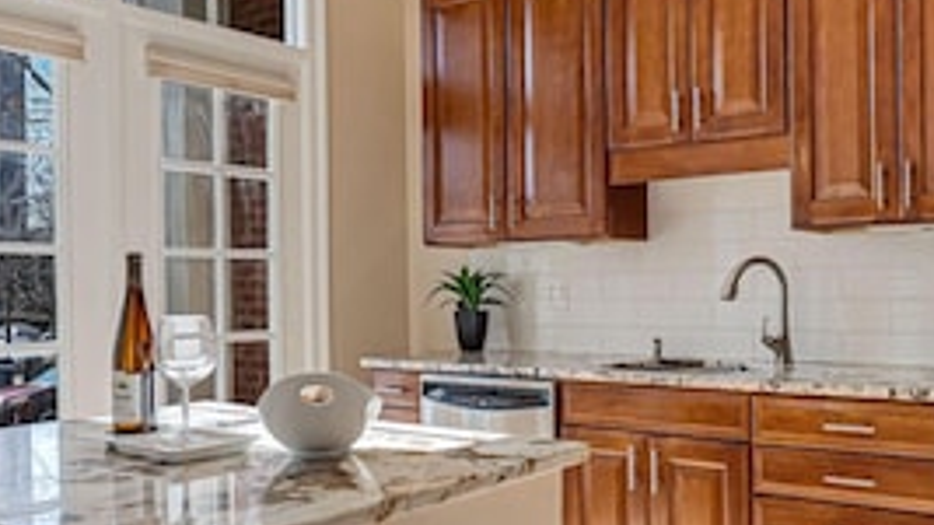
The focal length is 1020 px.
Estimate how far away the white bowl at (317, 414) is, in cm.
159.8
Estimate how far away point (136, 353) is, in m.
1.819
